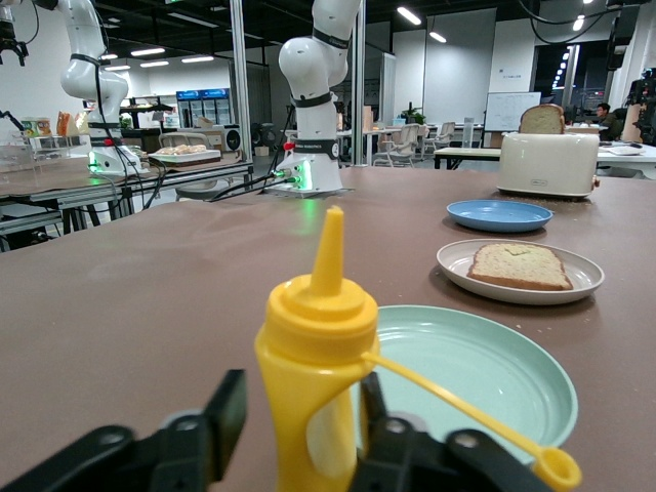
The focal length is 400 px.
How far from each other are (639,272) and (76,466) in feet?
2.171

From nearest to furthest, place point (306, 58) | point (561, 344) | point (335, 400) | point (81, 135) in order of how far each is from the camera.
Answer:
point (335, 400)
point (561, 344)
point (306, 58)
point (81, 135)

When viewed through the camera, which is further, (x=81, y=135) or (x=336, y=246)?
(x=81, y=135)

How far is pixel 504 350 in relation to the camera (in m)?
0.338

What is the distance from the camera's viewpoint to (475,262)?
0.529m

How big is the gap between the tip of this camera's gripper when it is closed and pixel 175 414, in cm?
16.8

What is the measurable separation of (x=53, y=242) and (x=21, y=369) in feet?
1.421

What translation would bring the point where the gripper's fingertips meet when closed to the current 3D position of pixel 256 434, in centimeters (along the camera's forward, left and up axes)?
(10.3, 3.9, -6.6)

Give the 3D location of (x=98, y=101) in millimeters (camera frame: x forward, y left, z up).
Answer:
(1512, 891, 561)

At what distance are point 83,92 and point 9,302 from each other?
4.312ft

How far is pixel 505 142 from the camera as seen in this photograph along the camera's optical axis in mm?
1073

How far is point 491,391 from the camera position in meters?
0.298

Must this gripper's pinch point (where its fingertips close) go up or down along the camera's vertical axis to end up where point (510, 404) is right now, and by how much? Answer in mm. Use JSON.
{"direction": "down", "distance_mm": 53}

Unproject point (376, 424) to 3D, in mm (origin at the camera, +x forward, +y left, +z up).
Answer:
(117, -14, -52)

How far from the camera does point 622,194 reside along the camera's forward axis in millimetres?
1087

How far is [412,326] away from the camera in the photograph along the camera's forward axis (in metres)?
0.382

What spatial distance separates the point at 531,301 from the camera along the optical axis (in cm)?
43.6

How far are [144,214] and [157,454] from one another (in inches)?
34.14

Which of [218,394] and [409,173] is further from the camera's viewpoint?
[409,173]

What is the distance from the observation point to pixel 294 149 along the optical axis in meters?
1.118

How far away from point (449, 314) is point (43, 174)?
6.036ft

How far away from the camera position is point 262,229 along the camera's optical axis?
0.767 m

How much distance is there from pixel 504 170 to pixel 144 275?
0.952 meters

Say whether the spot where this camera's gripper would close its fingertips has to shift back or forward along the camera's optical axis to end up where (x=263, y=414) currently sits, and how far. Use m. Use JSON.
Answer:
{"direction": "forward", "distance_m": 0.122}

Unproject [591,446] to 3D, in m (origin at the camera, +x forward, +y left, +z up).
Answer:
(0.254, -0.169, -0.129)

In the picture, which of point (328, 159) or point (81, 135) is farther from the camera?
point (81, 135)

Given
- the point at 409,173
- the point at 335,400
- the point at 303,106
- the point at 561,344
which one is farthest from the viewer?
the point at 409,173
